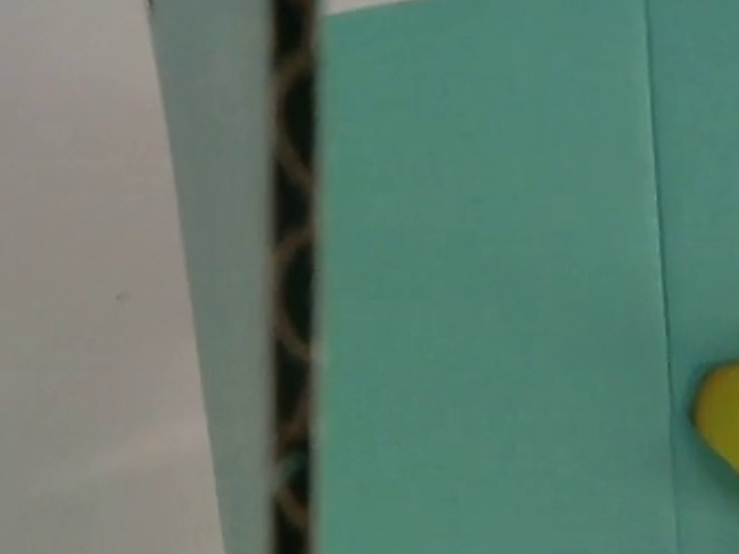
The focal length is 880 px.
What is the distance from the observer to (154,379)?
1.027 feet

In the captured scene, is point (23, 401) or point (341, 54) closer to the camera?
point (341, 54)

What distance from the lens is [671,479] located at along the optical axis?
0.552 ft

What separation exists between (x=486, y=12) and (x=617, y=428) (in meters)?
0.079

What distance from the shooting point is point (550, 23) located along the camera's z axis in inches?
6.33

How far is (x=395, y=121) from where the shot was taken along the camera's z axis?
0.164 metres

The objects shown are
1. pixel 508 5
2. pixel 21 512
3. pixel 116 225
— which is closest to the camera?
pixel 508 5

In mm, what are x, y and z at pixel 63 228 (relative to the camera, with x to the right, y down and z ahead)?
(-112, -18, 312)

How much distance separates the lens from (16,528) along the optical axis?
9.68 inches

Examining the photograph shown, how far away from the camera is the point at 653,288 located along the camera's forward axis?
0.525ft

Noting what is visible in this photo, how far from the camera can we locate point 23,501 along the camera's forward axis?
0.825ft

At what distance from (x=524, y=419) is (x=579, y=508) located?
0.021m

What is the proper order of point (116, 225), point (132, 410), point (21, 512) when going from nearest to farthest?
point (21, 512)
point (132, 410)
point (116, 225)

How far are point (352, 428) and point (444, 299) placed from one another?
0.105ft

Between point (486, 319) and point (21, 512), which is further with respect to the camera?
point (21, 512)

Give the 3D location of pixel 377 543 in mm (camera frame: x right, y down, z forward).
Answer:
(2, 55, 178)

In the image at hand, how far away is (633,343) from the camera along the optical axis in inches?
6.42

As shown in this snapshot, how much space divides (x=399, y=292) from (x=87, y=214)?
0.636ft

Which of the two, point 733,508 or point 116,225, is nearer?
point 733,508

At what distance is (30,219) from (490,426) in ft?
0.661

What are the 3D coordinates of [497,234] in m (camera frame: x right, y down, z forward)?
(0.023, -0.007, 0.164)

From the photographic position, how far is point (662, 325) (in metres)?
0.162
